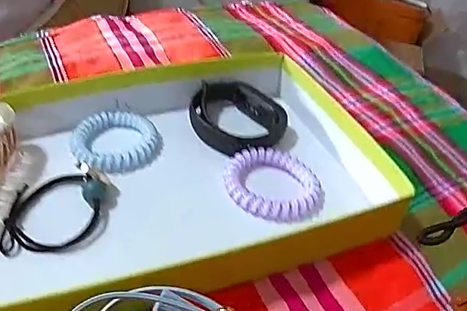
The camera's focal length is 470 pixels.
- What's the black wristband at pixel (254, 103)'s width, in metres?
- about 0.062m
